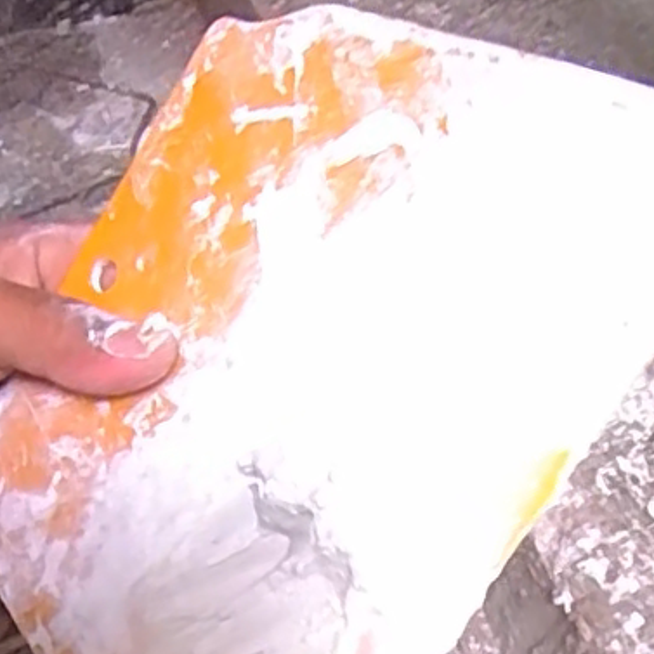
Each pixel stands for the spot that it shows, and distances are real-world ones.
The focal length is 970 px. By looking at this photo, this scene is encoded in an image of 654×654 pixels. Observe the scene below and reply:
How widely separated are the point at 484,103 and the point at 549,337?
0.058 meters

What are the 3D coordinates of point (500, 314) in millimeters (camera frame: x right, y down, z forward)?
(39, -2, 222)

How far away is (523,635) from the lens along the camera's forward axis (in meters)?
0.552

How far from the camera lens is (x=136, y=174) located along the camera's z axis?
277 millimetres

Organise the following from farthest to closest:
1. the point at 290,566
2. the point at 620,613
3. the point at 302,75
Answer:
the point at 620,613, the point at 302,75, the point at 290,566

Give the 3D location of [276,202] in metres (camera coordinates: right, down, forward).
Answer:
(-0.013, -0.032, 0.254)

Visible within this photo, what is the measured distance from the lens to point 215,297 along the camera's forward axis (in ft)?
0.841

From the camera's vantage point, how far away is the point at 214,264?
0.260 meters

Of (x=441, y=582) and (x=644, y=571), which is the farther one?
(x=644, y=571)

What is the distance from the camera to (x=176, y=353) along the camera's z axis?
0.256m

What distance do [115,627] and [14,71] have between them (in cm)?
80.9

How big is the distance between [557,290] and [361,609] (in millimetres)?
85

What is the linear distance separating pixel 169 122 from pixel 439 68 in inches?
3.14

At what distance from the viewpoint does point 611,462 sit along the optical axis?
1.759 feet

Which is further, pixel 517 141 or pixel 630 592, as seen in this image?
pixel 630 592

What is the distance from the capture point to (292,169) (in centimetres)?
25.5

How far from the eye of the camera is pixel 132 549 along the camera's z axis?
0.831 feet

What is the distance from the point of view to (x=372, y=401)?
229 mm

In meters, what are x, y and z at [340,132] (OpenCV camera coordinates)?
(0.003, -0.048, 0.250)

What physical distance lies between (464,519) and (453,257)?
2.41 inches

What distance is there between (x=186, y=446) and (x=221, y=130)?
0.085 metres

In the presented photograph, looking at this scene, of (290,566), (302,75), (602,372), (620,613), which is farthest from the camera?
(620,613)

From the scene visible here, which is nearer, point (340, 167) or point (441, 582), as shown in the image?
point (441, 582)
